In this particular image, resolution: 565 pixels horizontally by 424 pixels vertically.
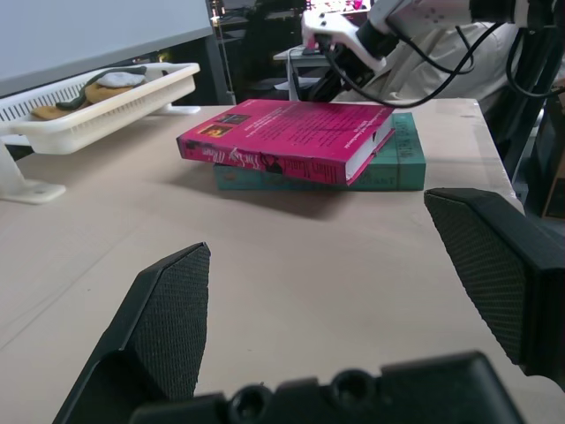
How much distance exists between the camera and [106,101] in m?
0.500

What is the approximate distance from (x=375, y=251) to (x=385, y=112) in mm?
198

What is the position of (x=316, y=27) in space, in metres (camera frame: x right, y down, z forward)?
(0.041, -0.227, 0.420)

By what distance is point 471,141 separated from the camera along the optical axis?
49.3cm

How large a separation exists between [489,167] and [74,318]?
1.567 ft

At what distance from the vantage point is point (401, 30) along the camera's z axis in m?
0.390

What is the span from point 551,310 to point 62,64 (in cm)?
97.3

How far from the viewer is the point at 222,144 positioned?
38.7cm

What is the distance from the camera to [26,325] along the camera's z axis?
0.270 m

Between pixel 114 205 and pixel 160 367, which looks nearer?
pixel 160 367

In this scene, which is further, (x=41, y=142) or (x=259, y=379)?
(x=41, y=142)

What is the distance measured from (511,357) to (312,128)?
0.354 meters

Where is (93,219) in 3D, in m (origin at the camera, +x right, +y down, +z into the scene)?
(-0.213, 0.006, 0.388)

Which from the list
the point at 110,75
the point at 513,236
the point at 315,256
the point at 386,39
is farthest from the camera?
the point at 110,75

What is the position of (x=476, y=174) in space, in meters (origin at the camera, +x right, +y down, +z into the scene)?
(0.239, -0.049, 0.426)

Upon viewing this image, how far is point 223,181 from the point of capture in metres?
0.408

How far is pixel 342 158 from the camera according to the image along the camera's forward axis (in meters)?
0.328

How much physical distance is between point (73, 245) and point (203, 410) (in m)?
0.360

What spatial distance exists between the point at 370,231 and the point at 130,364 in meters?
0.283

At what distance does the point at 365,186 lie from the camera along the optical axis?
384 millimetres

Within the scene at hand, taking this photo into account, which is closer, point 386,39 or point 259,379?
point 259,379

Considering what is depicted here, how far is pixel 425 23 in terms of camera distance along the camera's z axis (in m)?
0.373

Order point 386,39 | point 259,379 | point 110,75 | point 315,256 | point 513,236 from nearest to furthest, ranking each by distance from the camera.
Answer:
point 513,236
point 259,379
point 315,256
point 386,39
point 110,75
